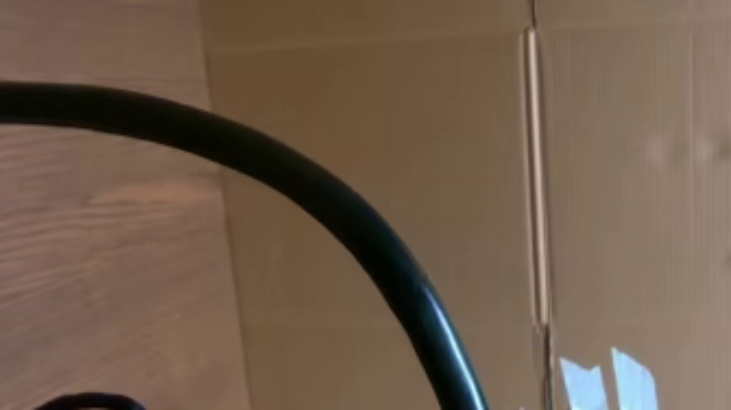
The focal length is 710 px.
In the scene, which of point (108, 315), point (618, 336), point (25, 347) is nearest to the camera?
point (25, 347)

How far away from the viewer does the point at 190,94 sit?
38.28 inches

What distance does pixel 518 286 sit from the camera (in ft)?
2.953

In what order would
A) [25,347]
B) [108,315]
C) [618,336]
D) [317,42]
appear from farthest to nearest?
[317,42], [618,336], [108,315], [25,347]

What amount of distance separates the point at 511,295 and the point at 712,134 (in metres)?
0.322

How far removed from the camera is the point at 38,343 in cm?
71.9

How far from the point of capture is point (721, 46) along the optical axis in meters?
0.762

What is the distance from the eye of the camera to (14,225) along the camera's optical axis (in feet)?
2.305

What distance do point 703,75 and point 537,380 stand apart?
44.2 cm

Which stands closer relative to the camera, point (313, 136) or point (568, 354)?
point (568, 354)

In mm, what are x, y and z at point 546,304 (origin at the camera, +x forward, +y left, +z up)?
(890, -234, -128)

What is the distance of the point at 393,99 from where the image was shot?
92.1 centimetres

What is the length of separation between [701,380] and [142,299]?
682 millimetres

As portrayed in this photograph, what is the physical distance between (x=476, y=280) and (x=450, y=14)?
33.9 cm

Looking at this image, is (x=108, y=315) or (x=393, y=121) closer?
(x=108, y=315)

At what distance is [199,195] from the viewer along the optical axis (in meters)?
0.975

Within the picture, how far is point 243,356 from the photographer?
106.3 cm

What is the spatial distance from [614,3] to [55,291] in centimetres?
66.7

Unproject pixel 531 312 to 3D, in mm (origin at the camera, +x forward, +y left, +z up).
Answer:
(899, -216, -141)

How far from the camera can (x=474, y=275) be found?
92.0 centimetres

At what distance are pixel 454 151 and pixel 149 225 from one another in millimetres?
372

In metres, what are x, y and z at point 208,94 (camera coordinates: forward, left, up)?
(1.011, 0.204, 0.148)

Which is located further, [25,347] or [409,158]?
[409,158]
